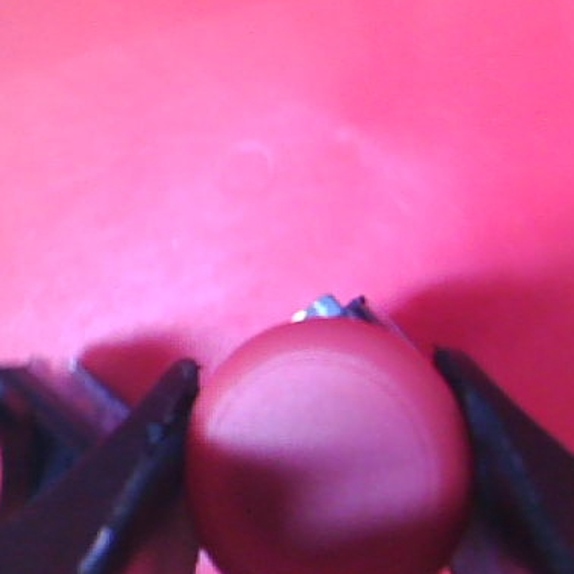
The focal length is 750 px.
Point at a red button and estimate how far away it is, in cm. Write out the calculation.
Pixel: (331, 459)
Edges: (189, 455), (468, 455)
Apparent size = 468 - 189 = 279 px
Physical size ≈ 3.3 cm
Depth = focal length × physical size / apparent size = 750 × 3.3 / 279 = 8.9 cm
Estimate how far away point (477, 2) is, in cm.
20.3
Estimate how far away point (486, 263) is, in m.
0.19
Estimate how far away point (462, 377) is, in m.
0.10
